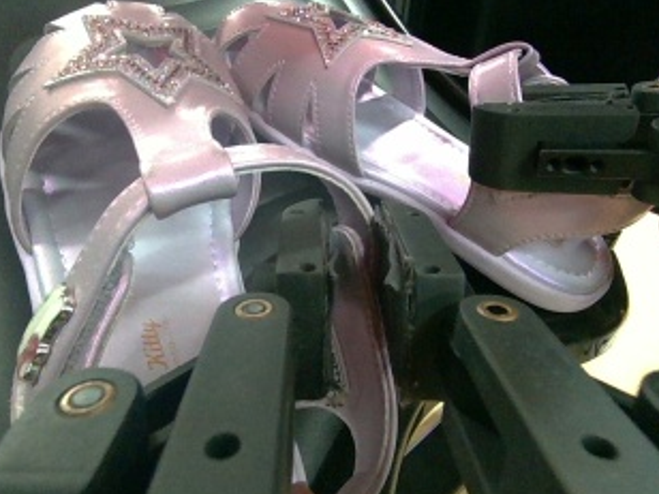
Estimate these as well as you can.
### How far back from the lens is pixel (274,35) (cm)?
~17.1 cm

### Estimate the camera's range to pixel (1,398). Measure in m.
~0.113 m

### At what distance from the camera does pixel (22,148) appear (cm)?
~10.4 cm

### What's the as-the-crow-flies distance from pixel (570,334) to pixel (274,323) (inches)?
~5.7 in

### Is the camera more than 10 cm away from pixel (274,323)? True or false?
false

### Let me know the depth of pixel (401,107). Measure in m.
~0.191 m

